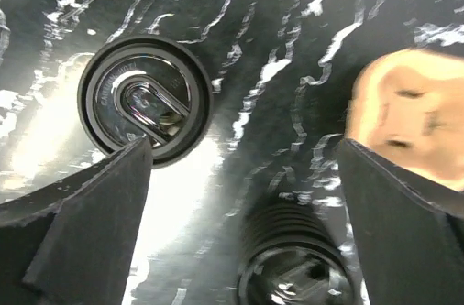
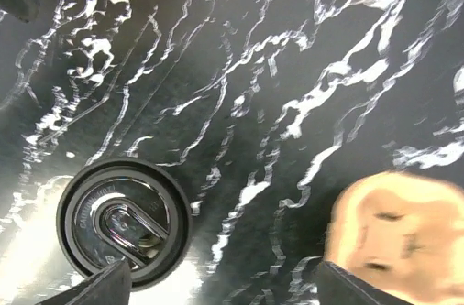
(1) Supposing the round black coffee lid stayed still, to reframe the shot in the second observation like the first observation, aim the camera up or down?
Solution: down
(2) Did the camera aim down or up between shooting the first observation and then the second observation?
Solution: up
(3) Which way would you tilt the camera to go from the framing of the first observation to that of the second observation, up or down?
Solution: up
